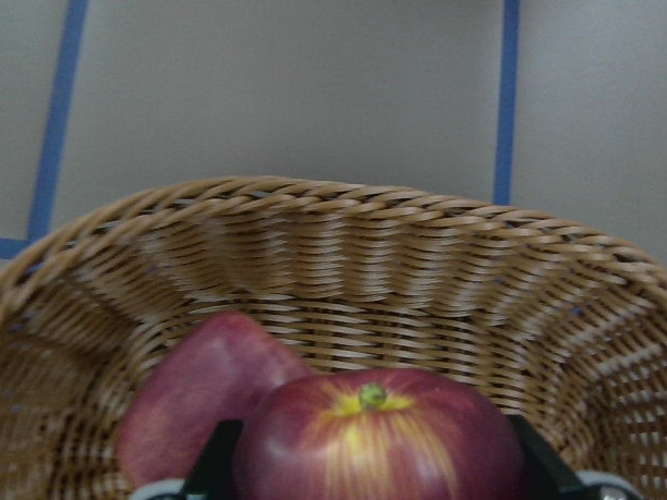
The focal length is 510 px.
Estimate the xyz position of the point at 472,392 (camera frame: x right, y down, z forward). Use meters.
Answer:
(0.039, 0.040, 0.142)

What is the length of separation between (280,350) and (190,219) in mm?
60

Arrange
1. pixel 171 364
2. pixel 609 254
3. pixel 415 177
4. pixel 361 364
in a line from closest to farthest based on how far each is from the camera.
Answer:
pixel 171 364 < pixel 609 254 < pixel 361 364 < pixel 415 177

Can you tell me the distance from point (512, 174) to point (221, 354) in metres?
0.192

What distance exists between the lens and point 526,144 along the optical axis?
11.31 inches

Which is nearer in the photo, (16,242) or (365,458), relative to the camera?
(365,458)

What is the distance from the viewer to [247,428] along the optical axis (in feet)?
0.466

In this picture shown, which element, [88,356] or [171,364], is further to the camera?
[88,356]

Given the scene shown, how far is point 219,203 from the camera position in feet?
0.625

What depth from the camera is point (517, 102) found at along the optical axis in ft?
0.952

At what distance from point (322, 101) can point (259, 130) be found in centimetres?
3.7

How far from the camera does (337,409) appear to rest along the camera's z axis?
0.136 m

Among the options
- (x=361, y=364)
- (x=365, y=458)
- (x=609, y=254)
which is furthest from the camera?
(x=361, y=364)

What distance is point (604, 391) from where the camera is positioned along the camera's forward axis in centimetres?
23.6

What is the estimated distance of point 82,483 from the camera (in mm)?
217

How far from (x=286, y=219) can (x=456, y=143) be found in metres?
0.126

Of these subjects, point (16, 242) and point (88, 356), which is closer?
point (88, 356)

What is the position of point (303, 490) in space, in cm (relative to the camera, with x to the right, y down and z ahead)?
(-0.7, 5.8, 12.1)

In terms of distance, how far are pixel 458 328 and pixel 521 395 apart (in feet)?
0.145

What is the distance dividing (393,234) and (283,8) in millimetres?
153

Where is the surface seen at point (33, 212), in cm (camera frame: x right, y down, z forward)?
(-14.5, -1.8, 24.4)

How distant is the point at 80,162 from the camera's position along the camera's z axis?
9.86 inches

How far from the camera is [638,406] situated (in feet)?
0.737
